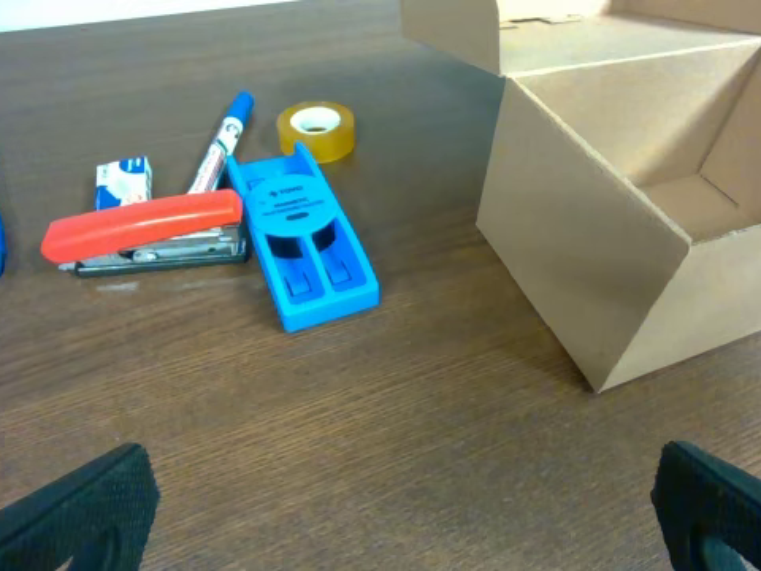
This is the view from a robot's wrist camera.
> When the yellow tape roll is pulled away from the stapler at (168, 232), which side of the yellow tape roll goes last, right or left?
Left
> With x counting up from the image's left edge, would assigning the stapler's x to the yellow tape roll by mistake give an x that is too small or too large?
Too small
